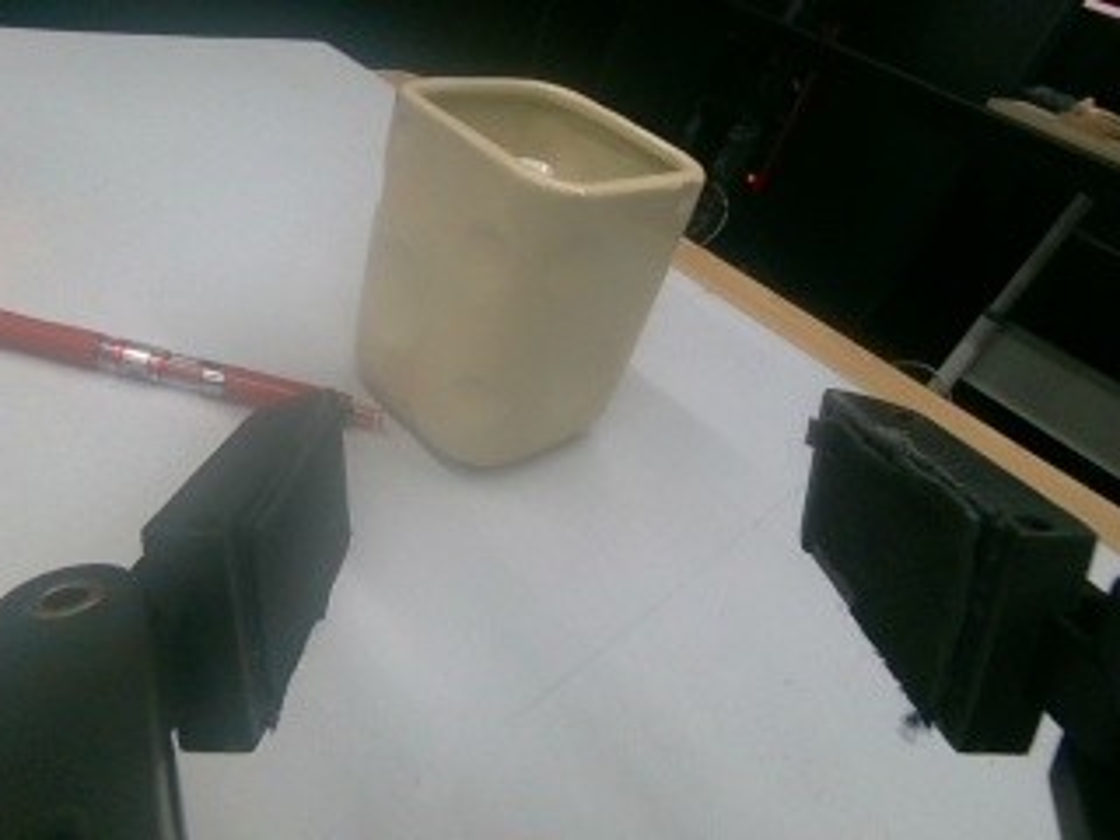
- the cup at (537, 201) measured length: 13.3 centimeters
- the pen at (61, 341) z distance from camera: 24.8 centimeters
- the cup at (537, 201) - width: 9.3 centimeters
